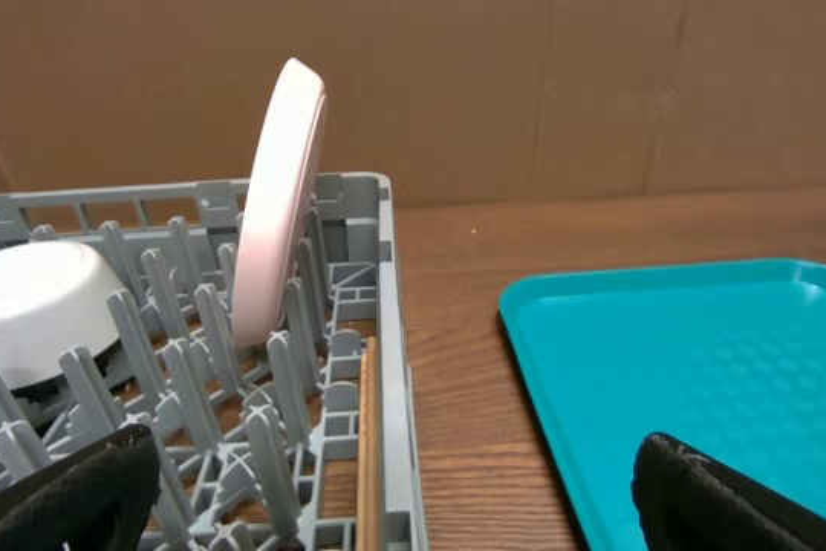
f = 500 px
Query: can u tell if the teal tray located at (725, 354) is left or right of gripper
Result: right
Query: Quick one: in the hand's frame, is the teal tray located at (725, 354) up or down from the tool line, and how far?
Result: down: 0.132 meters
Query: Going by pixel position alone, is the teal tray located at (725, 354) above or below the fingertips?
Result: above
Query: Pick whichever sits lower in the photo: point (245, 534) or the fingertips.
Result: point (245, 534)
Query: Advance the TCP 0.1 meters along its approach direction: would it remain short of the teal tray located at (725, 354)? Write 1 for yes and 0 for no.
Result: 1
